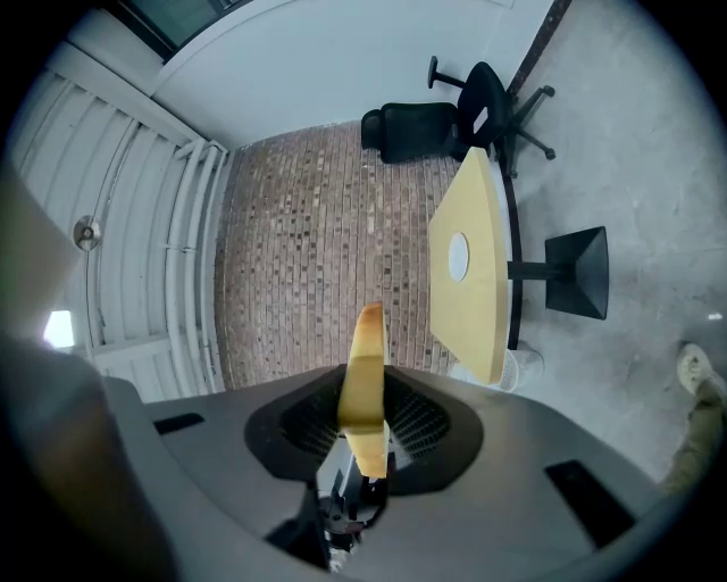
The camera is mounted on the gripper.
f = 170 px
Give the depth of the spot at pixel (347, 327) relative to the camera. Measure in meters.
Answer: 1.22 metres
The spot at pixel (373, 231) is how far from the camera? Measure in meters.
Answer: 1.19 metres
The spot at pixel (239, 296) is how far from the spot at pixel (347, 327)? Measure in meters.
Answer: 1.03 metres
How far away from the viewer does the spot at pixel (349, 333) sit? Measure in meters.
Answer: 1.22 metres
Depth to the spot at pixel (412, 324), please. Measure in meters.
Answer: 1.16 metres
Camera-to-spot at pixel (324, 306) range? Measure in meters.
Answer: 1.24 metres
